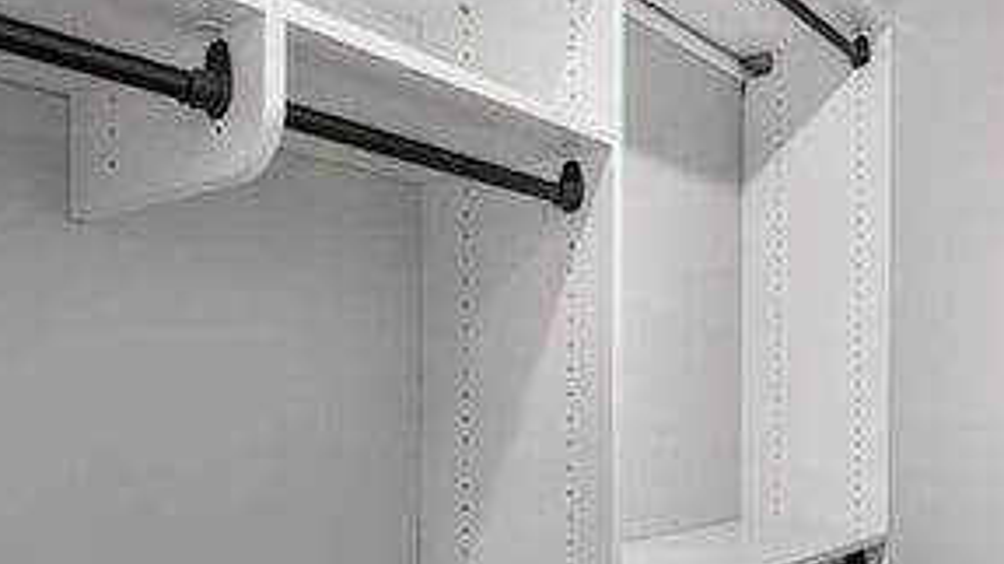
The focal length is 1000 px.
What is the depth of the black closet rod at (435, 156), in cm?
121.8
